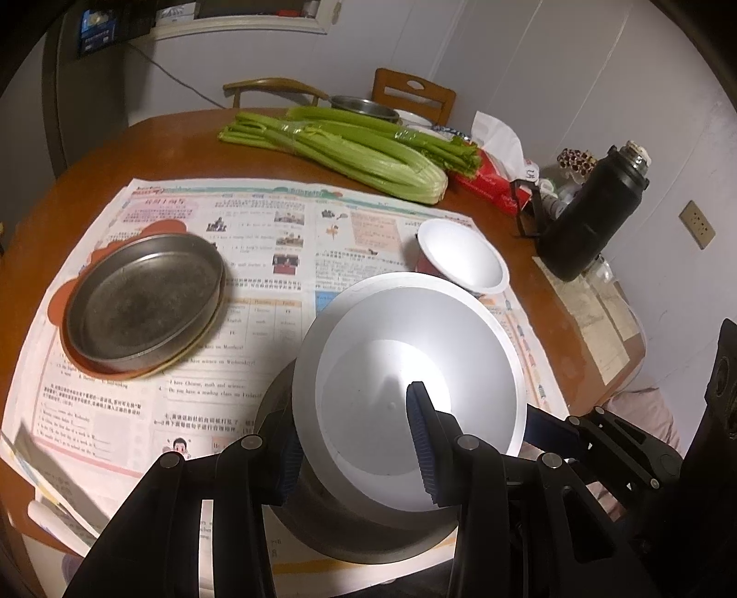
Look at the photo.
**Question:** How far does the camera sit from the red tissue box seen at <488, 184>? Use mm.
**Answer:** 468 mm

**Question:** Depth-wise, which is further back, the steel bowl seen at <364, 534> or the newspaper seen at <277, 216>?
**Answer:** the newspaper

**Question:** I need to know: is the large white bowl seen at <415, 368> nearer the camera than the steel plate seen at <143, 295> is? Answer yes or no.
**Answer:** yes

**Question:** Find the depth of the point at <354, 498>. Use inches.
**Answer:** 3.2 in

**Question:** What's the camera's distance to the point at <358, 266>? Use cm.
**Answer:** 28.8 cm

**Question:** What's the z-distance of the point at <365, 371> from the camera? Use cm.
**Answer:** 14.5 cm

